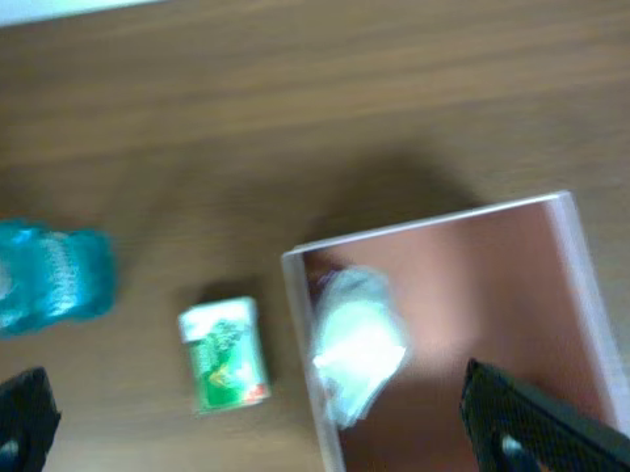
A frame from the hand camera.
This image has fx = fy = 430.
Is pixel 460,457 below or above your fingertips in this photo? Below
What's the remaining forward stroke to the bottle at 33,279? 0.177 meters
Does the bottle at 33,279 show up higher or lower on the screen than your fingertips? Higher
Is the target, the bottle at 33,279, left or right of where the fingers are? Left
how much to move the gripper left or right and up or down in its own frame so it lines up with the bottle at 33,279 0.158 meters to the left; 0.083 meters down
